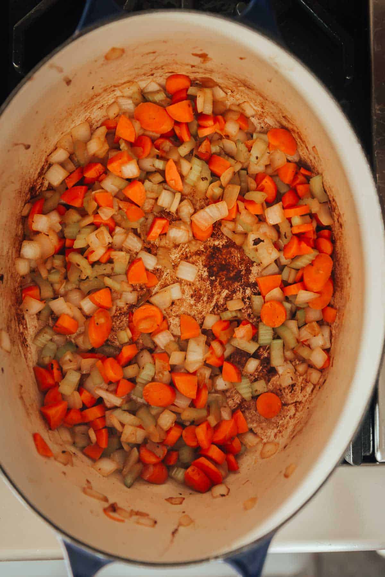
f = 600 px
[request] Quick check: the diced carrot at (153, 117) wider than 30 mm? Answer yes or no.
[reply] No
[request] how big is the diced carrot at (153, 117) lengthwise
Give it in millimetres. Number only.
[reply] 25
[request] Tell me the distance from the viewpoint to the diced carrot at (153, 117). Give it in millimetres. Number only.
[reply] 367
